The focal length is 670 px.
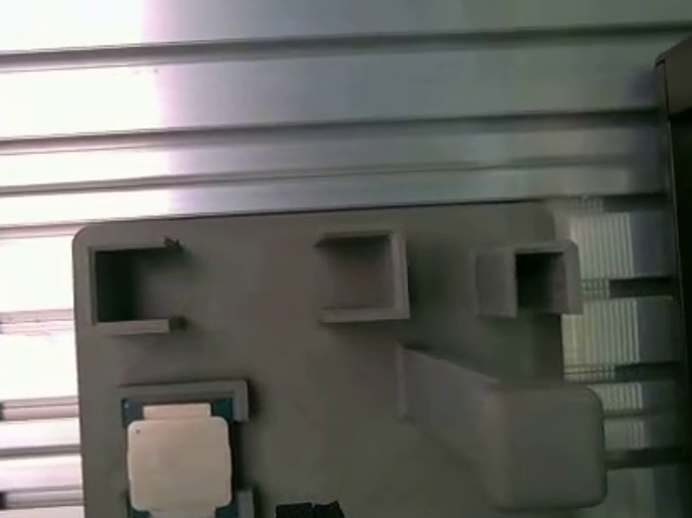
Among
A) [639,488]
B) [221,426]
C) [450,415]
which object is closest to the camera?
[450,415]

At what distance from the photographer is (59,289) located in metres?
0.29

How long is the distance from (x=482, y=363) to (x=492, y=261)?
52 mm

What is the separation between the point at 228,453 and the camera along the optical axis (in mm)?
274

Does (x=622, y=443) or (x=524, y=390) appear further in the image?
(x=622, y=443)

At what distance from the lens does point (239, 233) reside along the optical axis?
0.29 m

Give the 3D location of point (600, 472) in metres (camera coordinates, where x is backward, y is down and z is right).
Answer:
(-0.166, 0.051, 0.061)

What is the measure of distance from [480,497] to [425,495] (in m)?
0.03

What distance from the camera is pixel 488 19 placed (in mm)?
320

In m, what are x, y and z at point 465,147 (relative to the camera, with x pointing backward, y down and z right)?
(-0.317, -0.051, 0.055)

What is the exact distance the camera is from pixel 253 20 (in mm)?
305

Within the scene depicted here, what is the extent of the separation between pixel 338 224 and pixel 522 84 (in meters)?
0.11

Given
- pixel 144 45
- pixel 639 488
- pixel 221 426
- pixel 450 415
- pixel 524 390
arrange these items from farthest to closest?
pixel 639 488
pixel 144 45
pixel 221 426
pixel 450 415
pixel 524 390

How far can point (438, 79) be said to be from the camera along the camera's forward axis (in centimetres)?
31.6

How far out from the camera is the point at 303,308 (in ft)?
0.97

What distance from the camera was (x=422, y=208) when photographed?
0.31 meters

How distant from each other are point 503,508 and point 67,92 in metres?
0.25

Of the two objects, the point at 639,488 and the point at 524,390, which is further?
the point at 639,488

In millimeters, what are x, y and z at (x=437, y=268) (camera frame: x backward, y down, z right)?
(-306, 4, 40)

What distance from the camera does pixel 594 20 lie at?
32.7cm

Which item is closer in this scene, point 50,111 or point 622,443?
point 50,111

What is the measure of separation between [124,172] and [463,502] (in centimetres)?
21.4

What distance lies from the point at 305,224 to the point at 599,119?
0.15 meters
